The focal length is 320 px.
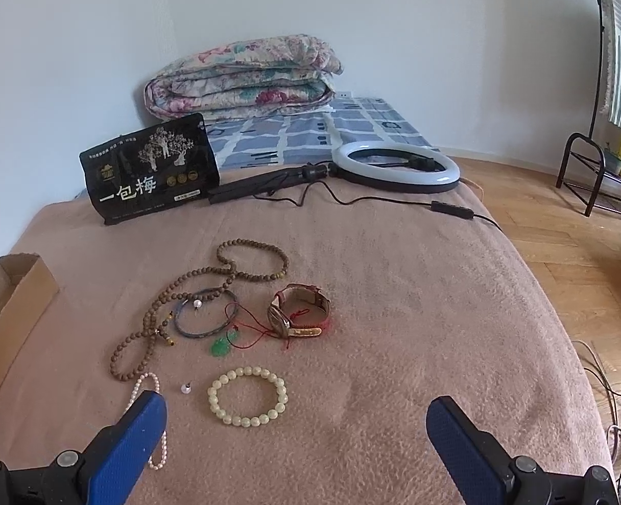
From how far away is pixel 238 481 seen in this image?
0.566 ft

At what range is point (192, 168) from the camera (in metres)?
0.497

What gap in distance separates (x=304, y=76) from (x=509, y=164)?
139.2 cm

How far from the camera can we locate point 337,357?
0.852 feet

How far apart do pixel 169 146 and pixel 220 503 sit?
0.506 metres

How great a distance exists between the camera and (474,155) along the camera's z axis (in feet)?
5.379

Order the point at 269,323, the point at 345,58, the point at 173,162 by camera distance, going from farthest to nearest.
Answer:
1. the point at 345,58
2. the point at 173,162
3. the point at 269,323

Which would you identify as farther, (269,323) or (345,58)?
(345,58)

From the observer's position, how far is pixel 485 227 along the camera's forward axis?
432 mm

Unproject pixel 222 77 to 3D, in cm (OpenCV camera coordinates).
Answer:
(-31.2, -67.3, 102.4)

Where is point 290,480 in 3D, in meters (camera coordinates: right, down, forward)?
(-0.012, 0.155, 0.174)

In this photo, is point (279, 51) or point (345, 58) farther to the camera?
point (345, 58)

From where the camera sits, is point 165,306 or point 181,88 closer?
point 165,306

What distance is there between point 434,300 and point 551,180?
6.245ft

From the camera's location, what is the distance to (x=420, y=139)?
84.2cm

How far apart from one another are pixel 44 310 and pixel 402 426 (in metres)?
0.465

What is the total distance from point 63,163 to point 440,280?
96.2cm

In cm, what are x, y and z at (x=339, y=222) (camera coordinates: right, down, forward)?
(4.1, -4.3, 43.9)

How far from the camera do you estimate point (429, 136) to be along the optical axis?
63.21 inches

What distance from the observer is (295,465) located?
7.24 inches

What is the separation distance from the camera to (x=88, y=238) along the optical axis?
0.466m

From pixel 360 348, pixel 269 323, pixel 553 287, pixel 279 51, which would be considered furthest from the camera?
pixel 279 51

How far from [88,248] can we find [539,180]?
2.069m
